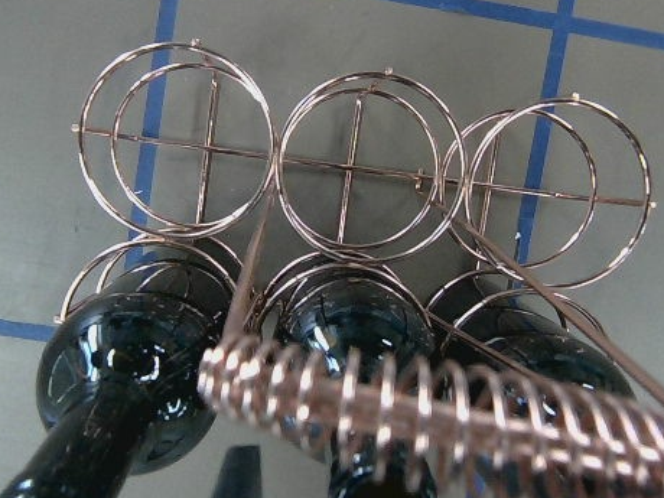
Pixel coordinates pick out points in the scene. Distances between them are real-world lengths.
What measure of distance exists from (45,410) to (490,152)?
0.287 metres

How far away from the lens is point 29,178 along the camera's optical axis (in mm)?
402

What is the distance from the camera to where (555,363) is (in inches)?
10.60

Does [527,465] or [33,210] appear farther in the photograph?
[33,210]

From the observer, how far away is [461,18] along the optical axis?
0.399 metres

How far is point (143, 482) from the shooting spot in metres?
0.422

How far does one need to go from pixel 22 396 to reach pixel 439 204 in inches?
11.18

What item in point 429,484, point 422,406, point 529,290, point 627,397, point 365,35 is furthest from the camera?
point 365,35

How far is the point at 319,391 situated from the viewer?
9.9cm

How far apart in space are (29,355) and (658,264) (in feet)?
1.316

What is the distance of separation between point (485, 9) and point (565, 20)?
0.050 metres

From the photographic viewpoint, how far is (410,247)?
1.362ft

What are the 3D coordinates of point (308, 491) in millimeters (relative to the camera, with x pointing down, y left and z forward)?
(156, 15, 435)

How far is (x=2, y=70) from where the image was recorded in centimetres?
39.3

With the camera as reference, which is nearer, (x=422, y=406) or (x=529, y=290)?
(x=422, y=406)

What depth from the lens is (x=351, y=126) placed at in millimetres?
405

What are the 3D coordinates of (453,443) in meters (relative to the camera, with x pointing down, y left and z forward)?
(0.029, -0.018, 0.099)

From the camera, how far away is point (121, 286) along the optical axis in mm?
281

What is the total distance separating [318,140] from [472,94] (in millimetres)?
99

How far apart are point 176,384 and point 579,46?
1.034 feet

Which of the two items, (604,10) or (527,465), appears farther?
(604,10)

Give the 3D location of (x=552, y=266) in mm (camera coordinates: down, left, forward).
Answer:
(11, -139, 422)

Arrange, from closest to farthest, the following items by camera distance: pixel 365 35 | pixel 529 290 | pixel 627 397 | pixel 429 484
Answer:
pixel 429 484 < pixel 627 397 < pixel 529 290 < pixel 365 35
